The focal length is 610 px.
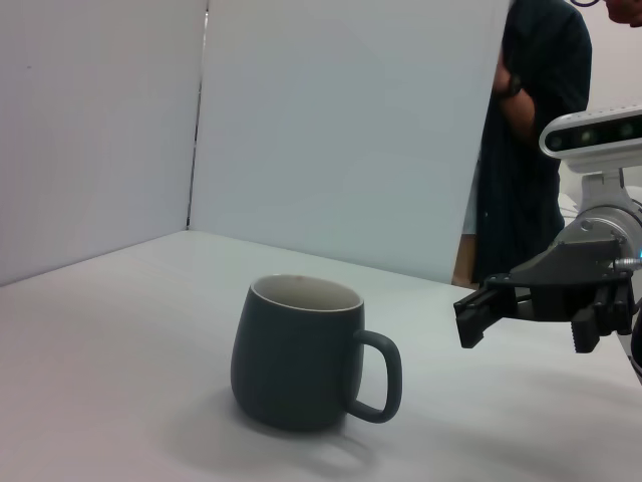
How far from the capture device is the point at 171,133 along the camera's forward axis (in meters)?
0.855

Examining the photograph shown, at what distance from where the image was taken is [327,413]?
41.3 cm

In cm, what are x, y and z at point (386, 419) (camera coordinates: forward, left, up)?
(40.4, -4.8, -11.6)

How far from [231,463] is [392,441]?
11.4 centimetres

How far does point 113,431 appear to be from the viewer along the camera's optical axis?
0.383m

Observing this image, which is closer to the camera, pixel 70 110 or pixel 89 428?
pixel 89 428

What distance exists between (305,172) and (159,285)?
325mm

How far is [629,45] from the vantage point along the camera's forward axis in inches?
78.93

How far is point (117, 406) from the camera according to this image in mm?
413

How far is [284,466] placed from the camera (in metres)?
0.371

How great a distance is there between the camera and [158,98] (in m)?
0.809

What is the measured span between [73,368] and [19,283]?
207 millimetres

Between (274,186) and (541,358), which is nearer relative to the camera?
(541,358)

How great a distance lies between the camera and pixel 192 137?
916 mm

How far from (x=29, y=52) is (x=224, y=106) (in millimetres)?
372

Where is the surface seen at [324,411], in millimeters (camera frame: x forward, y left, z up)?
(411, -7, -113)

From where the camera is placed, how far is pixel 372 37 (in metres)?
0.849

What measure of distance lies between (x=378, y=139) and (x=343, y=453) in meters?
0.568

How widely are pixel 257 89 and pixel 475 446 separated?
0.636 metres

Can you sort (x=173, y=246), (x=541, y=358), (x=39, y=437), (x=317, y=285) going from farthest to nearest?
(x=173, y=246), (x=541, y=358), (x=317, y=285), (x=39, y=437)

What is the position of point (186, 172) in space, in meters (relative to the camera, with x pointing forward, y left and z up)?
(0.921, 0.193, 0.108)

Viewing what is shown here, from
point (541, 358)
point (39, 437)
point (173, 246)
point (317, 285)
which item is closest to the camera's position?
point (39, 437)

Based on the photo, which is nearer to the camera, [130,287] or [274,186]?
[130,287]
